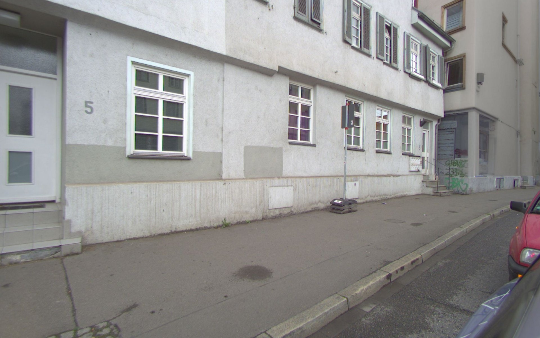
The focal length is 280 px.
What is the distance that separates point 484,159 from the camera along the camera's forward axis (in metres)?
14.1

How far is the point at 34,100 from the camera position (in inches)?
186

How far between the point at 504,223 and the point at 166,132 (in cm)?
866

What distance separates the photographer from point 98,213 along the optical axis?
175 inches

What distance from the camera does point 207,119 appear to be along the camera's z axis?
5826mm

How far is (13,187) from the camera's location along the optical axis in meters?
4.64

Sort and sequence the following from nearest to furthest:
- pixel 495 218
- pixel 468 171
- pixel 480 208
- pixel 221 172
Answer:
1. pixel 221 172
2. pixel 495 218
3. pixel 480 208
4. pixel 468 171

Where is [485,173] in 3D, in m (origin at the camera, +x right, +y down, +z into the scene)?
(11.19, 0.40, 14.24)

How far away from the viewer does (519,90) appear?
15773 millimetres

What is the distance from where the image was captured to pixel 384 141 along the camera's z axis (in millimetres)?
10874

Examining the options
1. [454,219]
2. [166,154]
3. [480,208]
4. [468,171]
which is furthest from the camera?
[468,171]

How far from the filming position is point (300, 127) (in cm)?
778

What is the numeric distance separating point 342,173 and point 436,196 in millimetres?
5577

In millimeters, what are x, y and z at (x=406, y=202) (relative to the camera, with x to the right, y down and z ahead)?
(4918, 1226, 9774)

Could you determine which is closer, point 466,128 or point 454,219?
point 454,219

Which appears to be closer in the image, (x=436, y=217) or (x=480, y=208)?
(x=436, y=217)

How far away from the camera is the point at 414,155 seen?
12.0m

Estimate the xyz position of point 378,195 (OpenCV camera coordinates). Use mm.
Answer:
(4016, 1018, 10026)

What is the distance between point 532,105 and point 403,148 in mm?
11742

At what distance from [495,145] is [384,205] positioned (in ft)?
34.3

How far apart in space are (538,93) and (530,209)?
19269 mm

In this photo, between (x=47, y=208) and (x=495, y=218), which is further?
(x=495, y=218)

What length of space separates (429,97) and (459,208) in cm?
579
